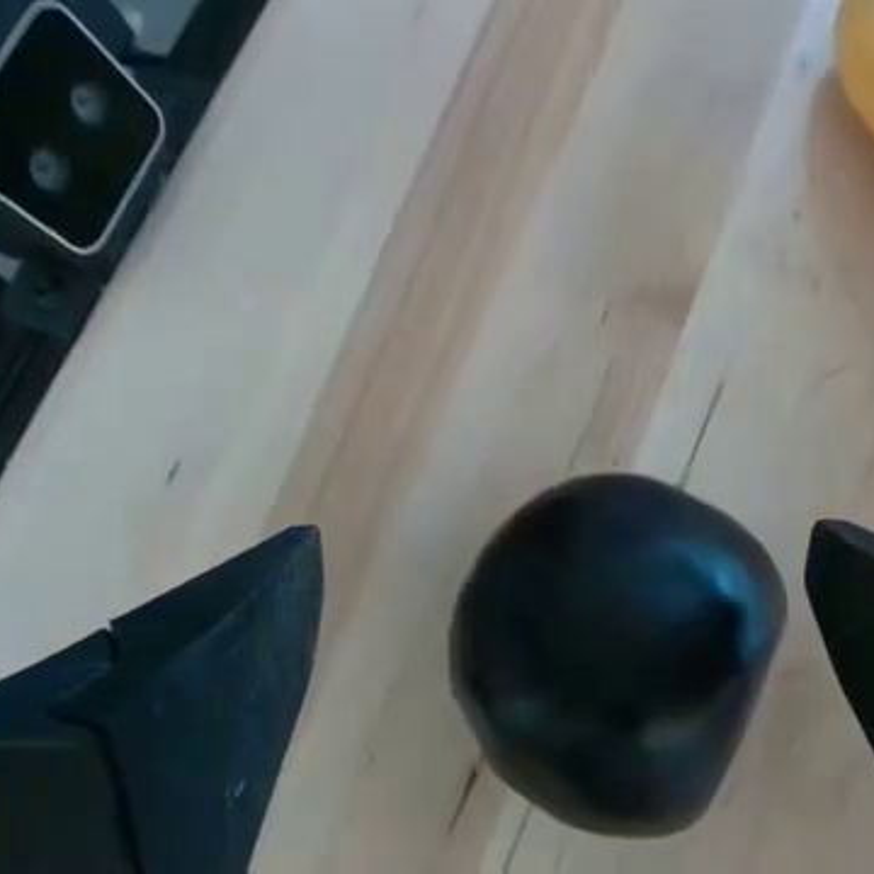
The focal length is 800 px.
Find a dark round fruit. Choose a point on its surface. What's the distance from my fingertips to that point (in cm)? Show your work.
Where the fingertips would meet: at (586, 568), depth ≈ 10.9 cm
Dark round fruit: at (617, 644), depth ≈ 11.2 cm
Ahead = object depth - fingertip depth = 11.2 - 10.9 = 0.3 cm
Right of the fingertips ≈ 0.5 cm
Down from the fingertips ≈ 1.1 cm
Straight-line distance = sqrt(ahead^2 + right^2 + down^2) = sqrt(0.3^2 + 0.5^2 + 1.1^2) = 1.2 cm
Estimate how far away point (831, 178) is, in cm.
18.2
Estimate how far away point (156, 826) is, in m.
0.07
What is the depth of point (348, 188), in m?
0.20
